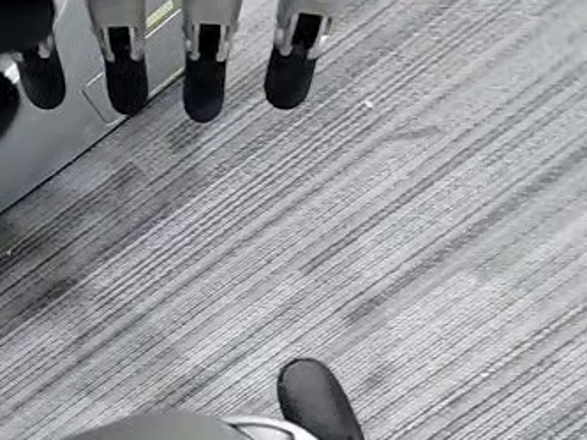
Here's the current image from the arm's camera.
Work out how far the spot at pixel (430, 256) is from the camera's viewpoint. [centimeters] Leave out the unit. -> 60.6
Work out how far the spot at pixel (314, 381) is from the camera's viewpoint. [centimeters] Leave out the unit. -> 56.6
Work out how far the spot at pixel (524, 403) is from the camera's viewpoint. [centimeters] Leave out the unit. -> 58.6
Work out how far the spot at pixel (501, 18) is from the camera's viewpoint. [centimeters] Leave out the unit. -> 65.2
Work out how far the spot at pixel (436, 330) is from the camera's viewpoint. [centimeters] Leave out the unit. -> 59.3
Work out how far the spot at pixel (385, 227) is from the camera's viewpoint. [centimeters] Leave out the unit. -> 60.8
